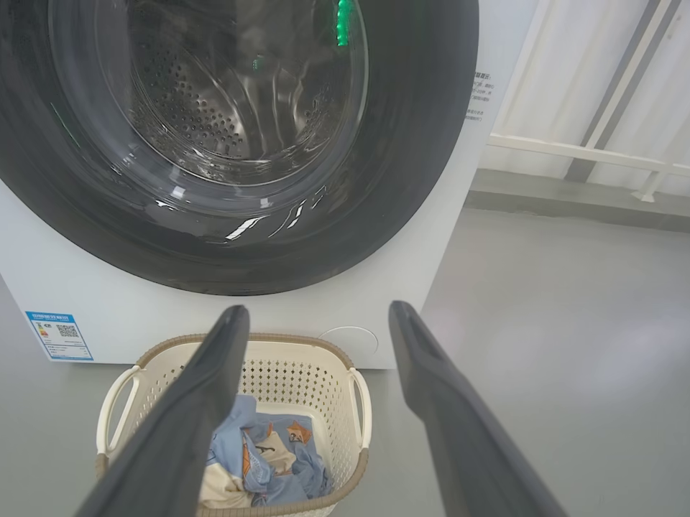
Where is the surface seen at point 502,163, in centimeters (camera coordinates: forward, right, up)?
(140.1, 60.3, 36.5)

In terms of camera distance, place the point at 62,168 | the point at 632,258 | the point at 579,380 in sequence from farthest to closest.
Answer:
1. the point at 632,258
2. the point at 579,380
3. the point at 62,168

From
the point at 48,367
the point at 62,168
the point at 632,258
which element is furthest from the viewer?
the point at 632,258

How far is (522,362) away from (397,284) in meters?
0.376

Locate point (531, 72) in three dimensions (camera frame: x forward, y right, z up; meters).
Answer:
(1.147, 0.595, 0.594)

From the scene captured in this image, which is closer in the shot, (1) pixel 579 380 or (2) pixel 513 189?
(1) pixel 579 380

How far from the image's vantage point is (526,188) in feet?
4.235

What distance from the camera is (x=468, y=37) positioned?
28.7 centimetres

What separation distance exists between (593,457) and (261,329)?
0.548m

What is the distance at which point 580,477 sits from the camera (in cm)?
53.7

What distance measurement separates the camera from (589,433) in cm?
60.0

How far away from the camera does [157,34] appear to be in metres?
0.331

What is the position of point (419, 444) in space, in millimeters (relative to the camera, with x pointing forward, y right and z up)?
(534, 108, -275)

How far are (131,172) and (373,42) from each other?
27.7 cm

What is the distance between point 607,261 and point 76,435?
4.330 feet

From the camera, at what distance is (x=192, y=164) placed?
0.406 metres

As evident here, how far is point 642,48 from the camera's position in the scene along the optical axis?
104.3cm

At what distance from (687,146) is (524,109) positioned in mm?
569

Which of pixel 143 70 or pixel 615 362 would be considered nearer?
pixel 143 70

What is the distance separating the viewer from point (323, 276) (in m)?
0.426

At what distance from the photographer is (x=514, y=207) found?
1272 millimetres

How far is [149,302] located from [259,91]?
0.993 feet
